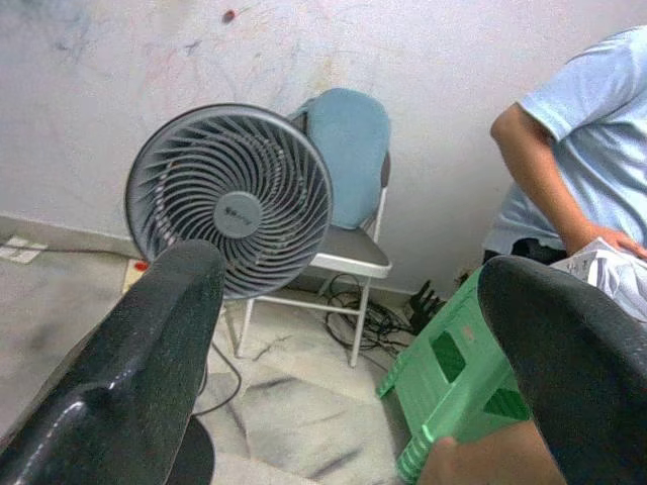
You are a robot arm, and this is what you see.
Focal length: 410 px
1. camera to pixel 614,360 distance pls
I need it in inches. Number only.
2.4
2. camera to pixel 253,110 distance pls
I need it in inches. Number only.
19.3
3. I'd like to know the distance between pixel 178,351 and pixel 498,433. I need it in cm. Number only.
98.2
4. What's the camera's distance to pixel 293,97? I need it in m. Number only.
1.293
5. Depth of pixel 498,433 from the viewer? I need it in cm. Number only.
88.2
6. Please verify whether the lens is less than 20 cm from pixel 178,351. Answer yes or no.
yes
